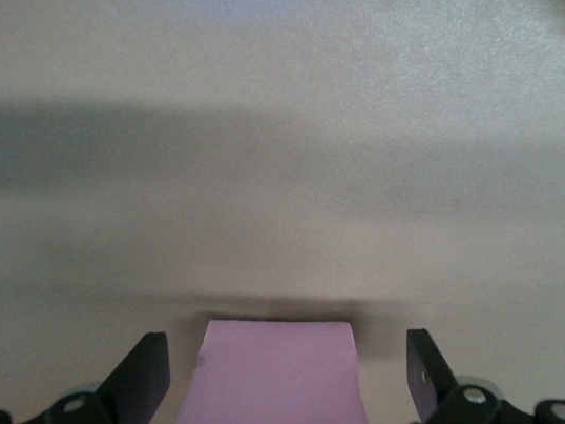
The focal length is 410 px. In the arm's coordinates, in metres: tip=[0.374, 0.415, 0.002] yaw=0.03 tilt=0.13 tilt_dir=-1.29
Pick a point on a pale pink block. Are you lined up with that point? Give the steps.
Pale pink block: at (269, 380)
Spot straight below the gripper: (288, 336)
Error right in the picture ≈ -0.006 m
Error up in the picture ≈ 0.002 m
Picture right, in the arm's axes = (cos(yaw), sin(yaw)) = (cos(0.03), sin(0.03)) = (1.000, 0.030)
Picture up, in the arm's axes = (-sin(yaw), cos(yaw)) = (-0.030, 1.000)
Move = error right × picture right + error up × picture up = -0.006 × (1.000, 0.030) + 0.002 × (-0.030, 1.000) = (-0.006, 0.002) m
Goal = tip + move = (0.374, 0.415) + (-0.006, 0.002) = (0.368, 0.417) m
Distance to move = √((-0.006)² + 0.002²) = 0.006 m
Lined up (within 0.02 m)? 0.006 < 0.02, so yes
